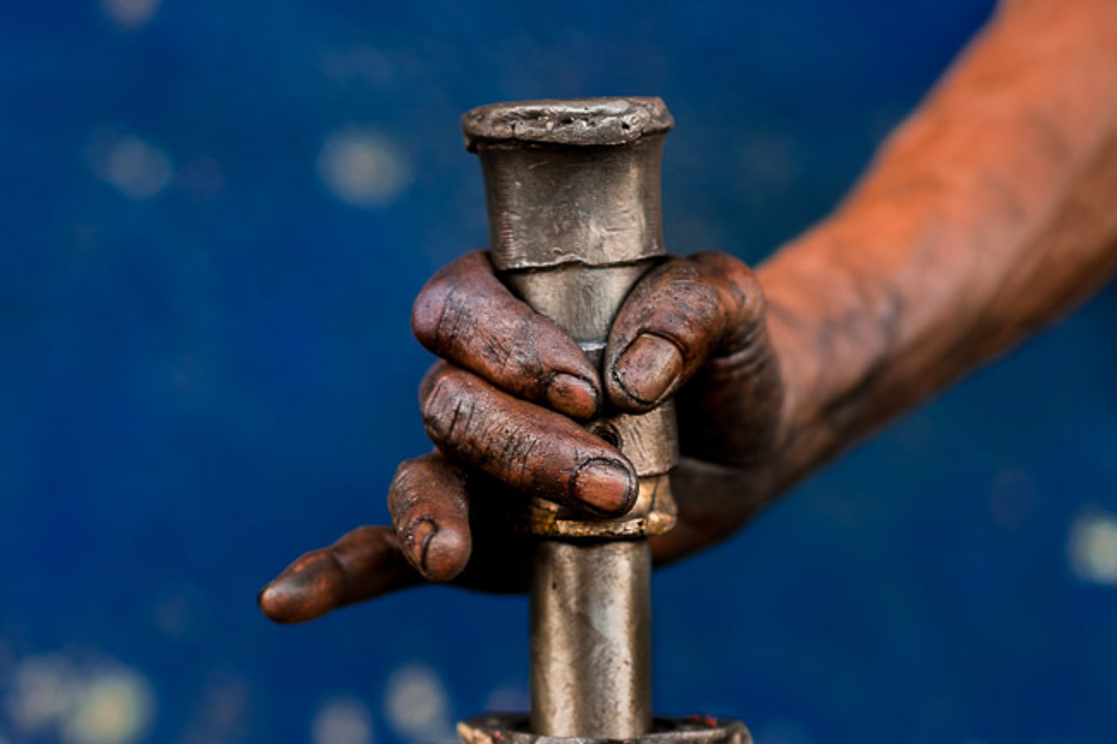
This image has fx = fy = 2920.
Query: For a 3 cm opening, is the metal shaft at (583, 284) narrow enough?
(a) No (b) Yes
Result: a
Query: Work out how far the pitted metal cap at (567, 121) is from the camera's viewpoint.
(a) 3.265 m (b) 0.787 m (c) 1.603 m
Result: b
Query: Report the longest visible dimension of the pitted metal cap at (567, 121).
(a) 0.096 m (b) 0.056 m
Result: b
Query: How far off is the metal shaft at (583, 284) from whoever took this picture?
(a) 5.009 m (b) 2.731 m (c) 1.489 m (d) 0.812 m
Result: d
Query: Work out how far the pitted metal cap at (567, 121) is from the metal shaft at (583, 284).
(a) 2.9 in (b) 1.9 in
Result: b
